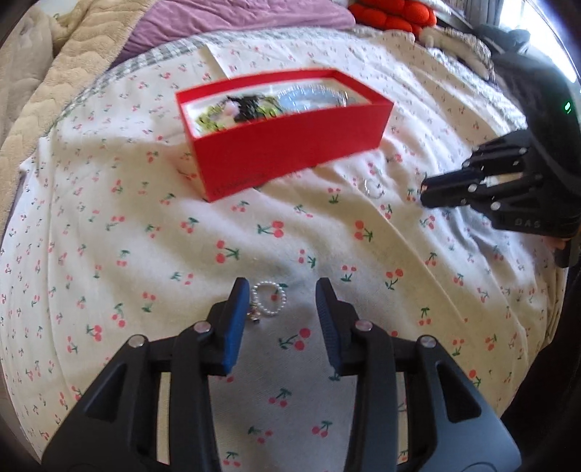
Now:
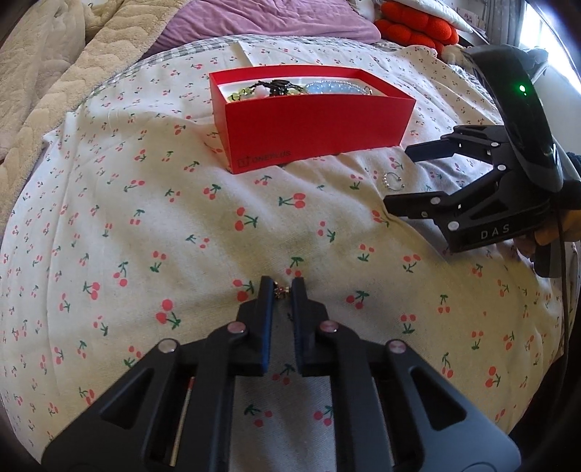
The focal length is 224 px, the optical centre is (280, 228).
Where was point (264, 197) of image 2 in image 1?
[242, 225]
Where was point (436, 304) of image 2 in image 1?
[417, 317]
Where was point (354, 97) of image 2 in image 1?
[329, 111]
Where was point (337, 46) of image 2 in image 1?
[310, 38]
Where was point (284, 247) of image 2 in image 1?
[267, 275]
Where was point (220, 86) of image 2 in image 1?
[188, 107]
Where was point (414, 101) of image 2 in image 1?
[393, 102]
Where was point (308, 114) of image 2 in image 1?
[280, 134]
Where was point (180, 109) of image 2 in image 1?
[151, 128]
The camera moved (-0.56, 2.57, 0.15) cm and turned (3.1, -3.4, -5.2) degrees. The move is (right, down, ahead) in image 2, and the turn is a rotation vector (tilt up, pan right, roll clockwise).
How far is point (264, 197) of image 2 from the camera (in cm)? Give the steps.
Match in image 1: (242, 225)
Lens distortion: small
Without the rotation = (242, 225) rotated by (-3.1, 3.4, 5.2) degrees = (255, 234)
Shift in y = 234 - 197 = 37 px
Pixels from centre = 234 - 228 = 6 px
Depth = (focal length × move down - pixels from centre × move ahead) / shift = (224 × 2.57 - 6 × 0.15) / 37 = (575.68 - 0.9) / 37 = 574.78 / 37 = 15.5 cm
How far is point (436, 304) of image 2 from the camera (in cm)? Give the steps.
Match in image 1: (417, 317)
Lens distortion: too large to triangulate
Estimated depth ≈ 10.7 cm
